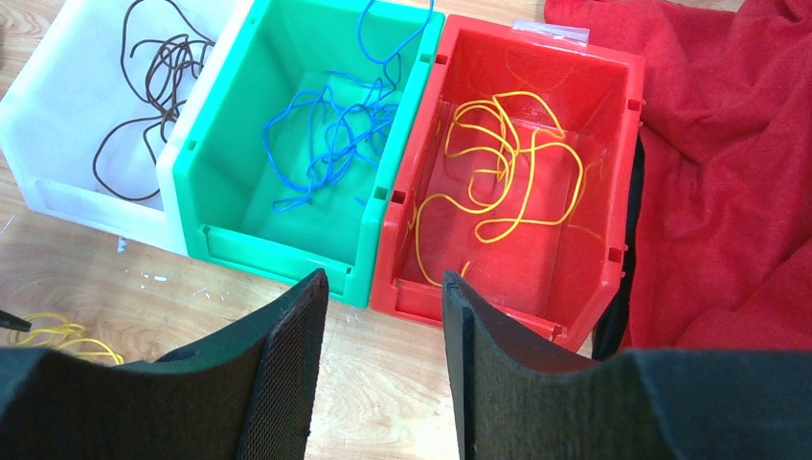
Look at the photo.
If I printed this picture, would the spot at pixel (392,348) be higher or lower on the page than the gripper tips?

lower

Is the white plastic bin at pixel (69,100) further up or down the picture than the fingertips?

up

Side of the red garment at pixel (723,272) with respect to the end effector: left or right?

right

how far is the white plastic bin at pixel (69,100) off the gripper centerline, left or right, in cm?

21.7 to the left

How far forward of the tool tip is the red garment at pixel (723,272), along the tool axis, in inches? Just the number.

2.3

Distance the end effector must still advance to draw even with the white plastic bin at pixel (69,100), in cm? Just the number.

15.9

